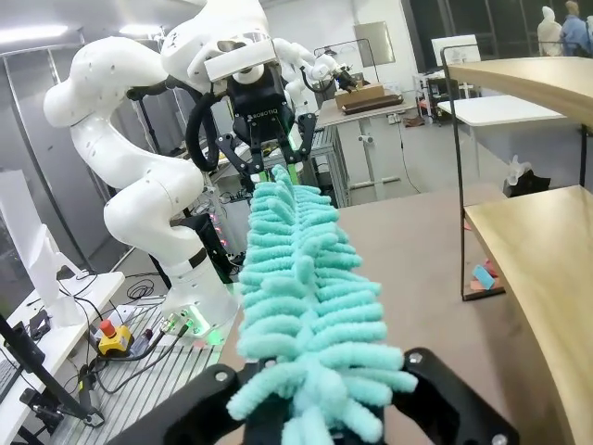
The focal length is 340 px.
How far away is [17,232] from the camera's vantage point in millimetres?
639

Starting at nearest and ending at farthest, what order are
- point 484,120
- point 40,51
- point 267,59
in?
point 267,59
point 484,120
point 40,51

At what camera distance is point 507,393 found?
30.8cm

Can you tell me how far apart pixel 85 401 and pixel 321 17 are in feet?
18.022

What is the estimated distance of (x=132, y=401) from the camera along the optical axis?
62.7 centimetres

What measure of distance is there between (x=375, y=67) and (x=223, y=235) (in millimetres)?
4002

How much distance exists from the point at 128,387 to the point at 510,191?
189.0cm

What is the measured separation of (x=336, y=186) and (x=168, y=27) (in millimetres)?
3879

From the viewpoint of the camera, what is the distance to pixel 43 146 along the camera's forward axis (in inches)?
98.35

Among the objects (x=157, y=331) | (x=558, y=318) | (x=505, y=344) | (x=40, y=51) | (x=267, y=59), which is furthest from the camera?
(x=40, y=51)

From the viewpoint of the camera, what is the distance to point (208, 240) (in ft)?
7.217

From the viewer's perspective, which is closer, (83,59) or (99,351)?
(83,59)

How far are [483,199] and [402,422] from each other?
22.40 inches

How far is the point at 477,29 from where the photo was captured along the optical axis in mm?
4433

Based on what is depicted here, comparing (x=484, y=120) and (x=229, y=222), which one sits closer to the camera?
(x=484, y=120)

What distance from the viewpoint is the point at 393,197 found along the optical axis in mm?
2832

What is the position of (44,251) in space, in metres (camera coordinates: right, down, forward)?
(-0.724, 0.061, 0.765)

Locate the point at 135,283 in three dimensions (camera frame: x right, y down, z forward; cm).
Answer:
(-144.3, 47.3, 273.1)

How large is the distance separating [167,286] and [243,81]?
2222mm

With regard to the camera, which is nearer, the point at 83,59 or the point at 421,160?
the point at 83,59

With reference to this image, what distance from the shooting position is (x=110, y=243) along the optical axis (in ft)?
11.137

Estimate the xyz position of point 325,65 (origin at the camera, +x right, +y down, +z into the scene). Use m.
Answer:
(0.174, -0.982, 1.813)

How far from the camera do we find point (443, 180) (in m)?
2.864
